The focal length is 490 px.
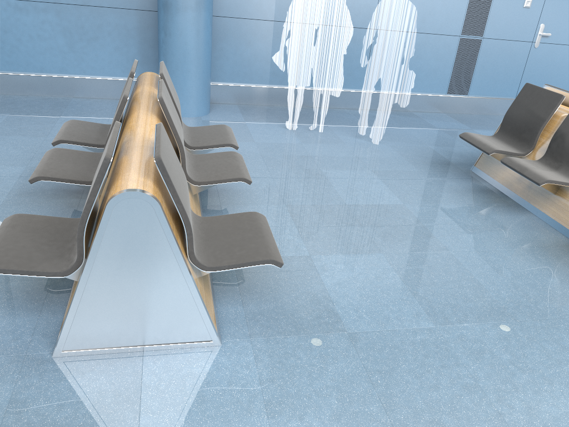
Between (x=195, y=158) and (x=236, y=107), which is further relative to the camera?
(x=236, y=107)

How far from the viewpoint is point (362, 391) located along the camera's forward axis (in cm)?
213

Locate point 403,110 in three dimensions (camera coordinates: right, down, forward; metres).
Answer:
(1.66, -1.43, 6.88)

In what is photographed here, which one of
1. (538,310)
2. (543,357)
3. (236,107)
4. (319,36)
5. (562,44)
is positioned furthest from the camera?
(562,44)

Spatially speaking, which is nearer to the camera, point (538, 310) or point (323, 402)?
point (323, 402)

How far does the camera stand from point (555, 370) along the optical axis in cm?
237

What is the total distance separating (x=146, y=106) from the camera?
2.95 m

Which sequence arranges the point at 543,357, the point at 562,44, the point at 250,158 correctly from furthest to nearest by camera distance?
1. the point at 562,44
2. the point at 250,158
3. the point at 543,357

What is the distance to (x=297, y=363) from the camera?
225 cm

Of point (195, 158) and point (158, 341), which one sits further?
point (195, 158)

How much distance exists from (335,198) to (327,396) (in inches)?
82.2

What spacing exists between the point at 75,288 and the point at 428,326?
1.75m

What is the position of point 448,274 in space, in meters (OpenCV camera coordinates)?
(1.02, 0.38, 3.07)

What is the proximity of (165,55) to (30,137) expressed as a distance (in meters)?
1.66

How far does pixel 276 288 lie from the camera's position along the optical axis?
9.06ft

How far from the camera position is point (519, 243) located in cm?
355

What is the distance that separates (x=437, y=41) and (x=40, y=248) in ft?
19.4

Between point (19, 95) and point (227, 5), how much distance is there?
104 inches

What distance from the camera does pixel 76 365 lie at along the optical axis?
211 cm

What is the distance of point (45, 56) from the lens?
18.6 feet

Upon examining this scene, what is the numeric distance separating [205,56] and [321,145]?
1.64 meters

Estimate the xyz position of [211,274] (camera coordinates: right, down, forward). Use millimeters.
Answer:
(-418, 348, 2819)

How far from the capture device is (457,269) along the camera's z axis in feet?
10.3
